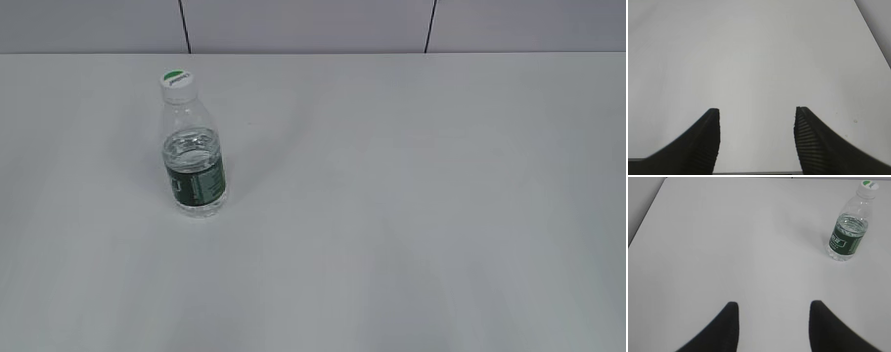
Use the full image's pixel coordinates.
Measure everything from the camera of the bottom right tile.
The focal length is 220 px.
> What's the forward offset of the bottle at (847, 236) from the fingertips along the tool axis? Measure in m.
0.316 m.
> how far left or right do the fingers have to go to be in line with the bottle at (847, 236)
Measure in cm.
15.0 cm right.
